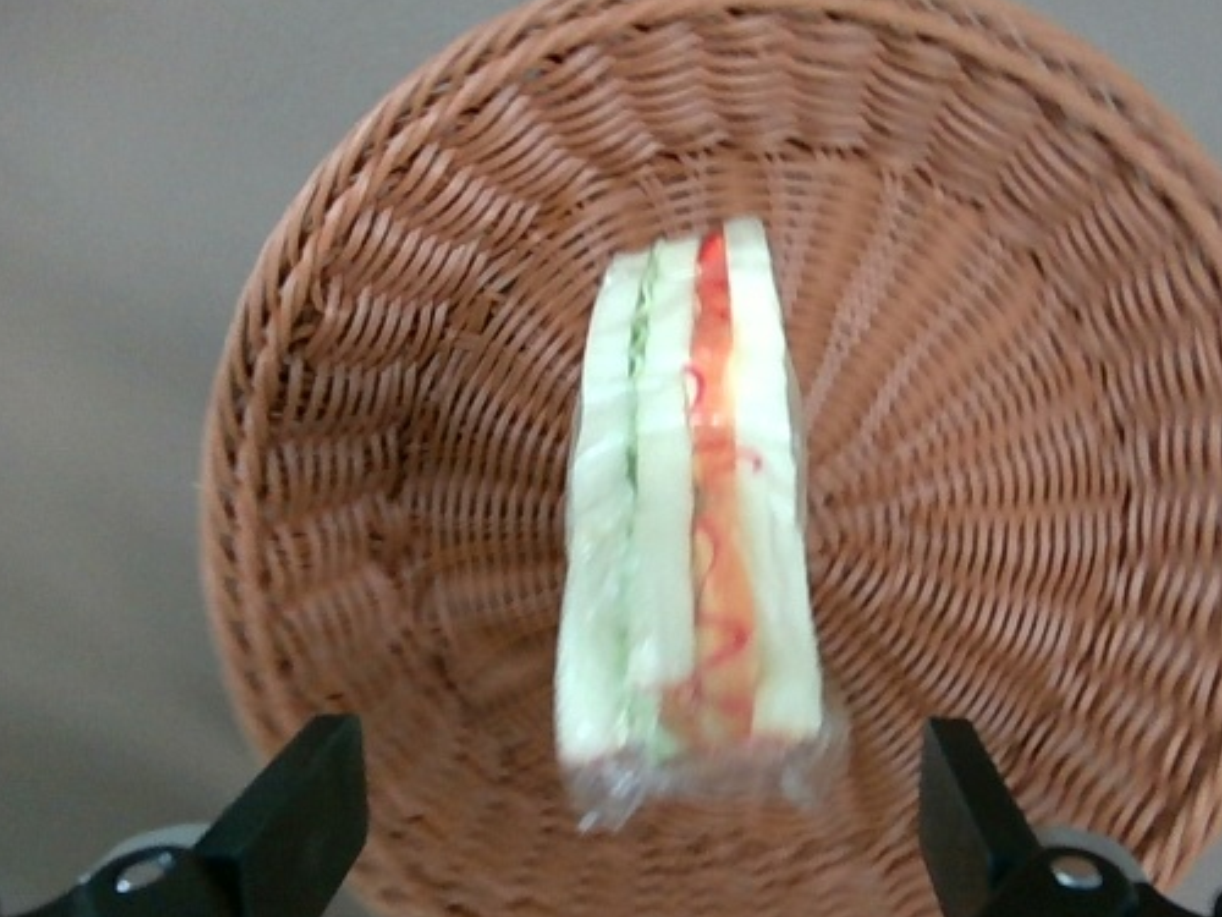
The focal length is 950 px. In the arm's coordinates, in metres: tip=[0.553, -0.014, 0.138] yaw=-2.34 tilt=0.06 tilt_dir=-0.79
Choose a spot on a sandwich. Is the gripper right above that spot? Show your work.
Sandwich: pixel (683, 524)
Going straight down, the gripper lands at: (652, 715)
Offset right in the image ≈ 0.005 m
Offset up in the image ≈ 0.029 m
Image right, in the arm's axes = (cos(yaw), sin(yaw)) = (cos(-2.34), sin(-2.34)) = (-0.696, -0.718)
Image up, in the arm's axes = (-sin(yaw), cos(yaw)) = (0.718, -0.696)
Move = offset right × image right + offset up × image up = 0.005 × (-0.696, -0.718) + 0.029 × (0.718, -0.696) = (0.017, -0.024) m
Goal = tip + move = (0.553, -0.014) + (0.017, -0.024) = (0.570, -0.038) m
Distance to move = √(0.017² + (-0.024)²) = 0.029 m
Lined up (within 0.02 m)? 0.029 ≥ 0.02, so no
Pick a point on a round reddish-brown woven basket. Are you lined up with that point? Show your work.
Round reddish-brown woven basket: pixel (1057, 316)
Going straight down, the gripper lands at: (652, 715)
Offset right in the image ≈ 0.114 m
Offset up in the image ≈ 0.071 m
Image right, in the arm's axes = (cos(yaw), sin(yaw)) = (cos(-2.34), sin(-2.34)) = (-0.696, -0.718)
Image up, in the arm's axes = (-sin(yaw), cos(yaw)) = (0.718, -0.696)
Move = offset right × image right + offset up × image up = 0.114 × (-0.696, -0.718) + 0.071 × (0.718, -0.696) = (-0.028, -0.131) m
Goal = tip + move = (0.553, -0.014) + (-0.028, -0.131) = (0.525, -0.145) m
Distance to move = √((-0.028)² + (-0.131)²) = 0.134 m
Lined up (within 0.02 m)? 0.134 ≥ 0.02, so no
